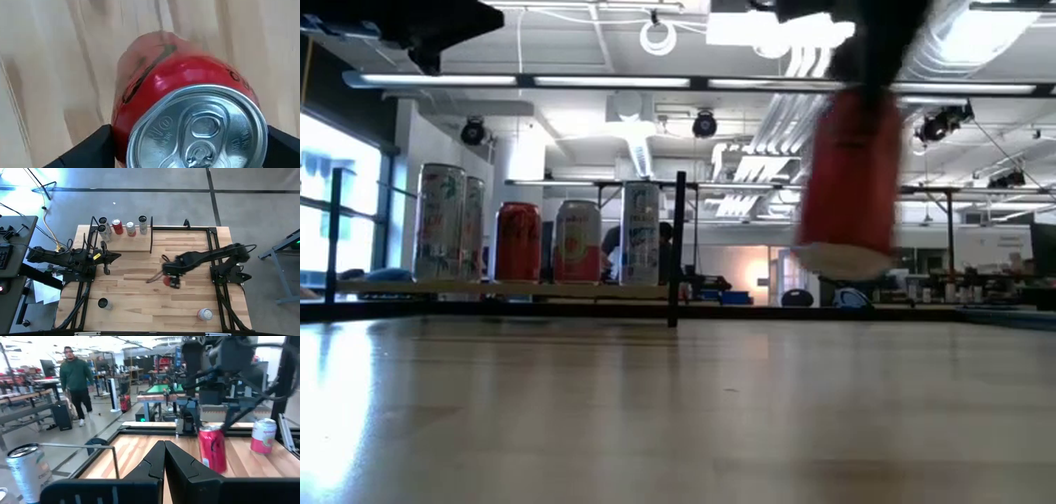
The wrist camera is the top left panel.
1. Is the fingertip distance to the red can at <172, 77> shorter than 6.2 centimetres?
yes
